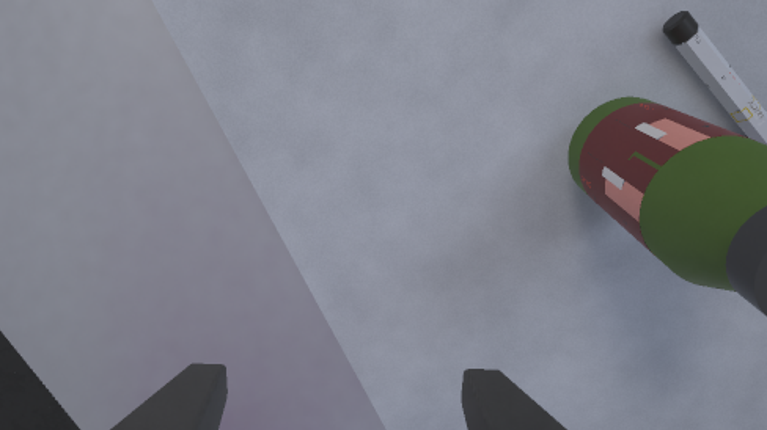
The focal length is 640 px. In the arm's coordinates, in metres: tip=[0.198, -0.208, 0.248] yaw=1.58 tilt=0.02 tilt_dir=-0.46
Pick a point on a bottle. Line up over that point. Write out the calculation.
Bottle: pixel (715, 207)
Spot straight below the gripper: (352, 166)
Error right in the image: about 0.097 m
Error up in the image: about 0.017 m, after correcting for the viewing angle (in raw pixels, the point is below the landing spot)
Image right, in the arm's axes = (cos(yaw), sin(yaw)) = (cos(1.58), sin(1.58)) = (-0.009, 1.000)
Image up, in the arm's axes = (-sin(yaw), cos(yaw)) = (-1.000, -0.009)
Move = error right * image right + error up * image up = 0.097 * (-0.009, 1.000) + 0.017 * (-1.000, -0.009) = (-0.018, 0.097) m
New position = tip + move = (0.198, -0.208) + (-0.018, 0.097) = (0.180, -0.111) m
Length of the move = sqrt((-0.018)^2 + 0.097^2) = 0.099 m
Already lined up (within 0.02 m)? 0.099 >= 0.02, so no
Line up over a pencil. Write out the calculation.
Pencil: pixel (722, 80)
Spot straight below the gripper: (352, 166)
Error right in the image: about 0.140 m
Error up in the image: about 0.039 m
Image right, in the arm's axes = (cos(yaw), sin(yaw)) = (cos(1.58), sin(1.58)) = (-0.009, 1.000)
Image up, in the arm's axes = (-sin(yaw), cos(yaw)) = (-1.000, -0.009)
Move = error right * image right + error up * image up = 0.140 * (-0.009, 1.000) + 0.039 * (-1.000, -0.009) = (-0.040, 0.140) m
New position = tip + move = (0.198, -0.208) + (-0.040, 0.140) = (0.158, -0.068) m
Length of the move = sqrt((-0.040)^2 + 0.140^2) = 0.146 m
Already lined up (within 0.02 m)? 0.146 >= 0.02, so no
